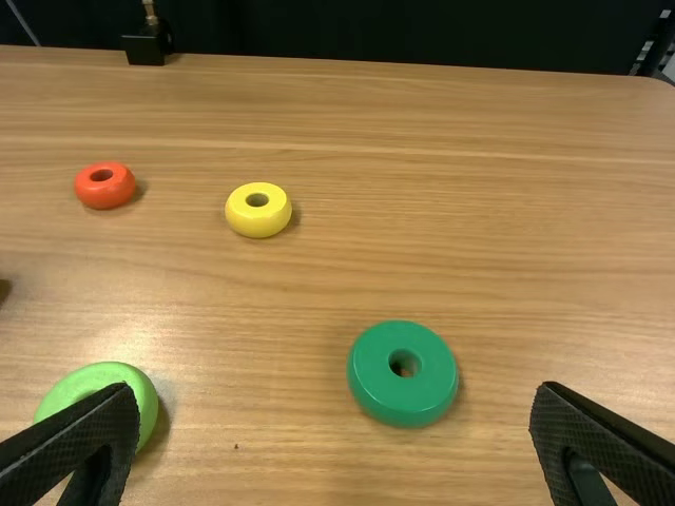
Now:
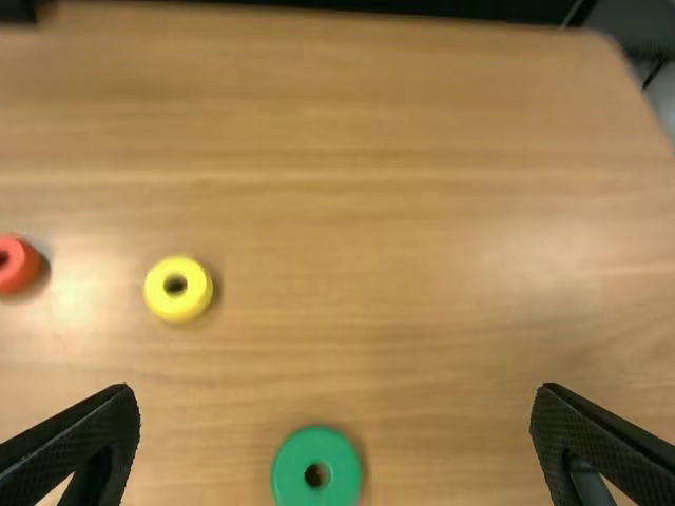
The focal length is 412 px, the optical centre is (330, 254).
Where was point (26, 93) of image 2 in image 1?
[146, 97]
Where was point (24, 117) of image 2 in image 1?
[141, 109]
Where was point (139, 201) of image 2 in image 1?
[227, 159]
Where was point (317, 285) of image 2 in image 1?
[394, 221]
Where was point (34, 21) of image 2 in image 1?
[162, 63]
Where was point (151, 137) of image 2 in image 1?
[242, 122]
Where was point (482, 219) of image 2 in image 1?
[559, 185]
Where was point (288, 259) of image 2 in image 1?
[364, 202]
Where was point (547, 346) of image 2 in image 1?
[663, 287]
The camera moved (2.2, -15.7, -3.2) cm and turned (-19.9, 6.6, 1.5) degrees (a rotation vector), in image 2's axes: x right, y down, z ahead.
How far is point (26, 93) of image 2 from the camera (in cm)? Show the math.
Match in image 1: (146, 97)
Lens distortion: small
Corrected for the turn = (146, 97) rotated by (19.9, -6.6, -1.5) degrees = (23, -115)
Shift in y = -115 − 93 = -208 px
Pixels from centre = -115 − 254 = -369 px
Depth = (focal length × move down − pixels from centre × move ahead) ÷ shift = (412 × (-15.7) − (-369) × (-3.2)) ÷ (-208) = (-6468.4 − 1180.8) ÷ (-208) = -7649.2 ÷ (-208) = 36.8 cm
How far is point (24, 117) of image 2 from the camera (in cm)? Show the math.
Match in image 1: (141, 109)
Lens distortion: small
Corrected for the turn = (141, 109) rotated by (19.9, -6.6, -1.5) degrees = (20, -95)
Shift in y = -95 − 117 = -212 px
Pixels from centre = -95 − 254 = -349 px
Depth = (focal length × move down − pixels from centre × move ahead) ÷ shift = (412 × (-15.7) − (-349) × (-3.2)) ÷ (-212) = (-6468.4 − 1116.8) ÷ (-212) = -7585.2 ÷ (-212) = 35.8 cm
